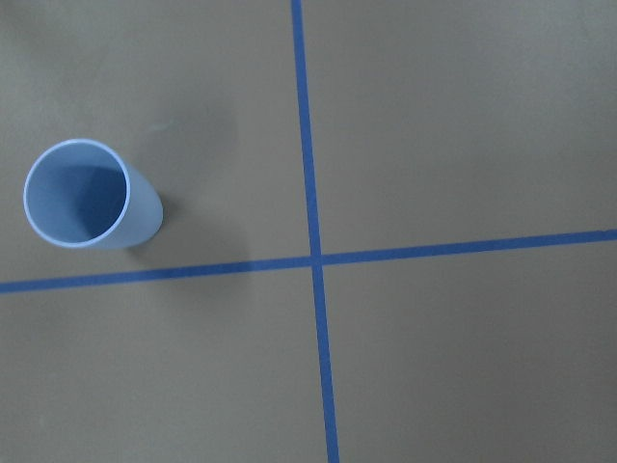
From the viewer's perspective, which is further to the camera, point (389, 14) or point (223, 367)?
point (389, 14)

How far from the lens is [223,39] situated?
0.451m

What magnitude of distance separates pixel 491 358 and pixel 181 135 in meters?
0.361

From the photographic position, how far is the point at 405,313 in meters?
0.416

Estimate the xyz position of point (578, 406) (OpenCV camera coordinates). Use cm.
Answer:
(24.3, 15.5, 40.2)

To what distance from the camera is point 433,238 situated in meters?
0.422

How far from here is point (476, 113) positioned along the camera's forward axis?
1.423 feet

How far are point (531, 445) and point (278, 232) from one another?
0.298 meters

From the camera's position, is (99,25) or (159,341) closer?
(159,341)

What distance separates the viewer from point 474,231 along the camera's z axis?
1.382 feet

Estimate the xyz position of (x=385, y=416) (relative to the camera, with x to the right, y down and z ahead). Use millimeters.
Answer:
(69, 165, 406)

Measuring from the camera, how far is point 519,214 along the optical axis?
0.422 m

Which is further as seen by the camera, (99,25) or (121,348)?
(99,25)

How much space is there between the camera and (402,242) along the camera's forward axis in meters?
0.422

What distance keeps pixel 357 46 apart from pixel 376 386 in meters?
0.327

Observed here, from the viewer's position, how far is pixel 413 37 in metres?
0.444

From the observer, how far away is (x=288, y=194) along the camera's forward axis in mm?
431

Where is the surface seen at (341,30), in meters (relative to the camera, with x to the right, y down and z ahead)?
(0.033, -0.203, 0.447)

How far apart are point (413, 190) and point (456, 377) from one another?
177 millimetres

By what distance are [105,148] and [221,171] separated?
121 millimetres

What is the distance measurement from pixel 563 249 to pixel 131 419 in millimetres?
430
